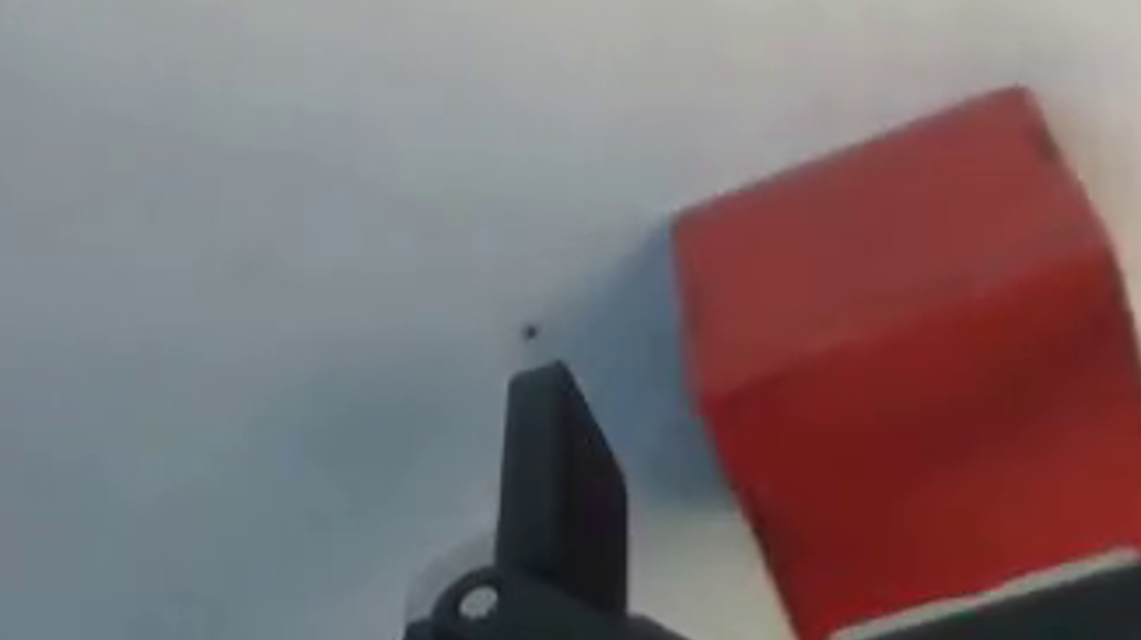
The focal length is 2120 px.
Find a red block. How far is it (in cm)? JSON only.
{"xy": [915, 375], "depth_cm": 24.4}
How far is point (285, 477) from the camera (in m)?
0.305
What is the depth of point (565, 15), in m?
0.271
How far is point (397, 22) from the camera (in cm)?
27.0
